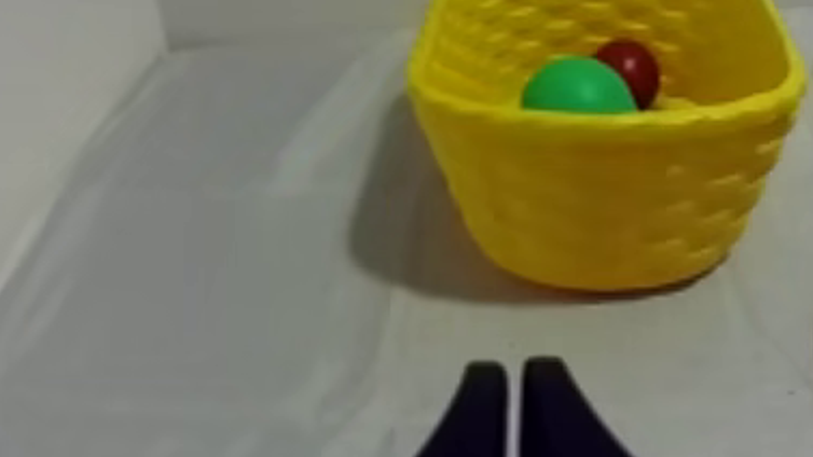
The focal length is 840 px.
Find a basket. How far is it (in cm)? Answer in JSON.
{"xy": [611, 197], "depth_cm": 35.9}
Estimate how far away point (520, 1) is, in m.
0.54
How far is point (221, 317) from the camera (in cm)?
42.6
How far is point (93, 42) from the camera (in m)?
0.60
